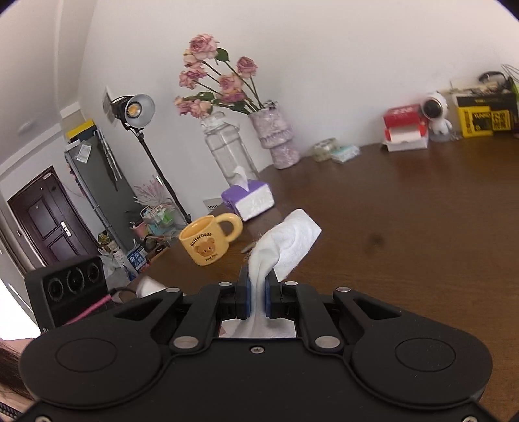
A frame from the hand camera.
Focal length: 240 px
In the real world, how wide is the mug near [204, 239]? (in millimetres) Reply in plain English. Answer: The estimated width of the mug near [204, 239] is 137 millimetres.
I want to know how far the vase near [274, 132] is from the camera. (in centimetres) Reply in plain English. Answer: From where the picture was taken, the vase near [274, 132] is about 80.9 centimetres away.
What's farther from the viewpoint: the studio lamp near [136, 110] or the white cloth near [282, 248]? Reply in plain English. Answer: Of the studio lamp near [136, 110] and the white cloth near [282, 248], the more remote from the camera is the studio lamp.
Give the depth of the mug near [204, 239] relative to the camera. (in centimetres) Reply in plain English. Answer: Measured from the camera, the mug near [204, 239] is 49.4 centimetres away.
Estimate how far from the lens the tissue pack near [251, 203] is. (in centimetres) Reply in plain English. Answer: Looking through the camera, the tissue pack near [251, 203] is about 59.7 centimetres away.
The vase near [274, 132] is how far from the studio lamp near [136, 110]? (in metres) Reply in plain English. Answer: The actual distance between the studio lamp near [136, 110] and the vase near [274, 132] is close to 0.784 metres.
